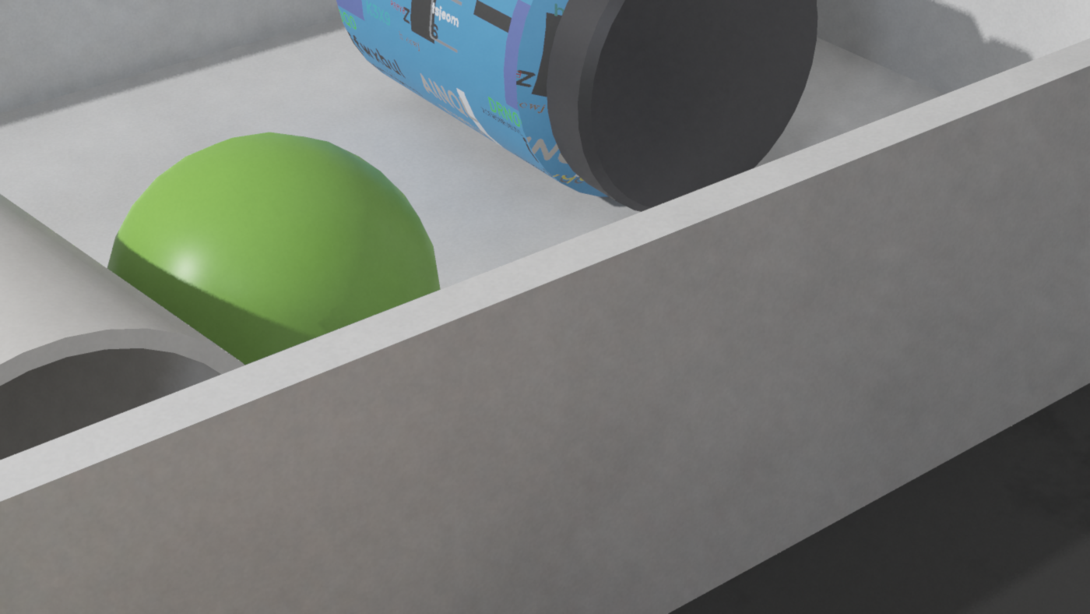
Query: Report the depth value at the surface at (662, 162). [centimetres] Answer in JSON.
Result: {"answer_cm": 37.8}
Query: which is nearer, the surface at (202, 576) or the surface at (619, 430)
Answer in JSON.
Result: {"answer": "surface at (202, 576)"}
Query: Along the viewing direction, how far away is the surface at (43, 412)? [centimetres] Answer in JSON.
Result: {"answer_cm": 30.0}
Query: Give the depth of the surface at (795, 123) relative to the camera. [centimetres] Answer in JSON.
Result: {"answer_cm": 43.8}
